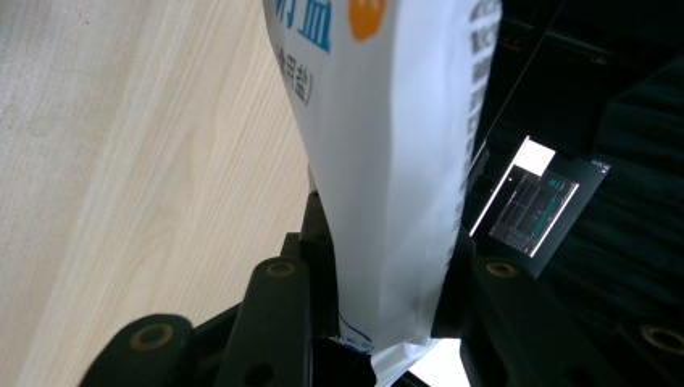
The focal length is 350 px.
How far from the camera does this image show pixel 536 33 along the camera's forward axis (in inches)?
38.57

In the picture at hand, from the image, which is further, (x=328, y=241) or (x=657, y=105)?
(x=657, y=105)

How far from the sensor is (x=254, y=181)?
1.071 ft

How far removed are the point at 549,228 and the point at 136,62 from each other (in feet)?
4.57

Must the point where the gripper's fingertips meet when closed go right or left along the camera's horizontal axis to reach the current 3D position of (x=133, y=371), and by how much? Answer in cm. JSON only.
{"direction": "left", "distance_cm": 3.9}

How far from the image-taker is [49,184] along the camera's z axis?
0.17 metres

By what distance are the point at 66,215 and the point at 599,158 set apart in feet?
4.68

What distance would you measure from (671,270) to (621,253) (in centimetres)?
19.2

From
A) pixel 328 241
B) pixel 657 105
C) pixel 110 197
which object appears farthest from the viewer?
pixel 657 105

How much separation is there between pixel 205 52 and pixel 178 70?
0.068 ft

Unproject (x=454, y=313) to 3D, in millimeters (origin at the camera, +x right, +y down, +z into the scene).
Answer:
(26, 28, 81)

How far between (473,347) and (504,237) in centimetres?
138.5

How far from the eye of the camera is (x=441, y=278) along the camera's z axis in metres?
0.07

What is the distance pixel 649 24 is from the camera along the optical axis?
101.7 cm

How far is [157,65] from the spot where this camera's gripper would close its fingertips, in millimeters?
153

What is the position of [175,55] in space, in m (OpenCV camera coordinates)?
(-0.093, -0.077, 0.195)

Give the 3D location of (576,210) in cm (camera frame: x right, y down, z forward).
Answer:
(82.3, 6.0, 121.8)

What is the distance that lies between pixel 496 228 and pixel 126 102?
52.90 inches

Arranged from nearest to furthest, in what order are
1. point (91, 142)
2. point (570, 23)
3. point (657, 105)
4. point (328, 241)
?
point (328, 241) < point (91, 142) < point (570, 23) < point (657, 105)

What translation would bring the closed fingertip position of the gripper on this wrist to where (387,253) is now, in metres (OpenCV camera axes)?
(0.000, 0.005, -0.044)

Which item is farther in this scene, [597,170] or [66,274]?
[597,170]

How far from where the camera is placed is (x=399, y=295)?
74 millimetres

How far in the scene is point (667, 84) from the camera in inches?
50.96

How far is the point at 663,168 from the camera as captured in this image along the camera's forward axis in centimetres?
135.3

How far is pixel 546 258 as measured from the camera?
128.4 centimetres

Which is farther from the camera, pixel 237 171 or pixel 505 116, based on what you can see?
pixel 505 116

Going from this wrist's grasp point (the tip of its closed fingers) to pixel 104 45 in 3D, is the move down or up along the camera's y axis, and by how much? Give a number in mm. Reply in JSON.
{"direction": "up", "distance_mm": 75}
